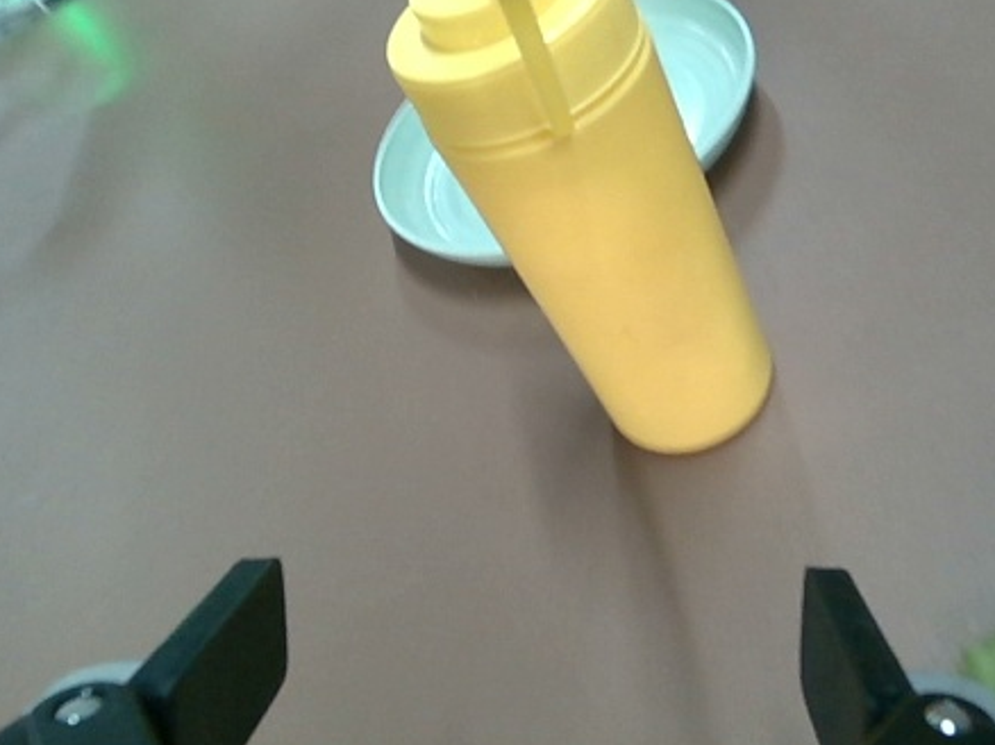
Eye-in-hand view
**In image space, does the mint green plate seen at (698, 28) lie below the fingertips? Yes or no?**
No.

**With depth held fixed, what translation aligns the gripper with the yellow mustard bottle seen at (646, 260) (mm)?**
Right by 21 mm, up by 52 mm.

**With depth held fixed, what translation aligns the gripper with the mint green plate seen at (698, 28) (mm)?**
Right by 59 mm, up by 147 mm.

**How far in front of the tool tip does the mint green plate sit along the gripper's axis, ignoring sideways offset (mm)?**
305 mm.

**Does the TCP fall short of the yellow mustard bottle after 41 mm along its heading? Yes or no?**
Yes.

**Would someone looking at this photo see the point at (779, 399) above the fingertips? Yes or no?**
Yes.

